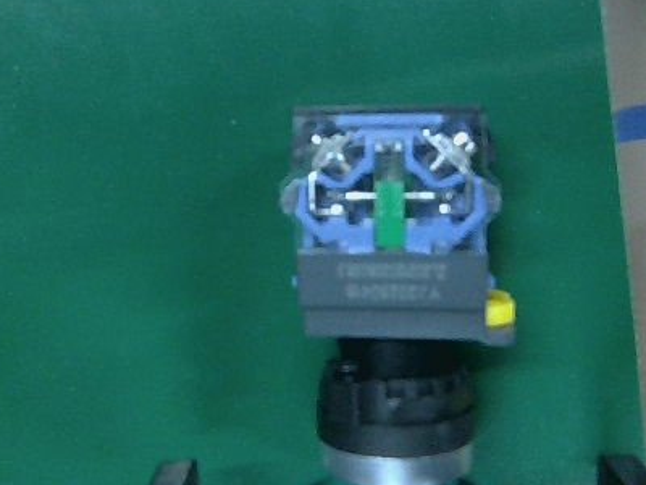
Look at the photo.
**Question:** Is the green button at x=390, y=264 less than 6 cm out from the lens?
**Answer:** no

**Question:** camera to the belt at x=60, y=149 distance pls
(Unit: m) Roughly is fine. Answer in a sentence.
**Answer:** From the lens, the belt at x=60, y=149 is about 0.15 m away.

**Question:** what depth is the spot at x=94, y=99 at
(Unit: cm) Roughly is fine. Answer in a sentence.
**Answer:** The spot at x=94, y=99 is at a depth of 15 cm.

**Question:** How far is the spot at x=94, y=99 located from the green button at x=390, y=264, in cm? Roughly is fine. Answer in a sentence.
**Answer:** Taking depth into account, the spot at x=94, y=99 and the green button at x=390, y=264 are 7 cm apart.

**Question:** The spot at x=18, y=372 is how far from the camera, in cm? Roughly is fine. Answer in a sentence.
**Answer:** From where the picture was taken, the spot at x=18, y=372 is about 16 cm away.

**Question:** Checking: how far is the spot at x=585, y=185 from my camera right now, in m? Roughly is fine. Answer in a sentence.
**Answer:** The spot at x=585, y=185 lies at roughly 0.15 m from the camera.

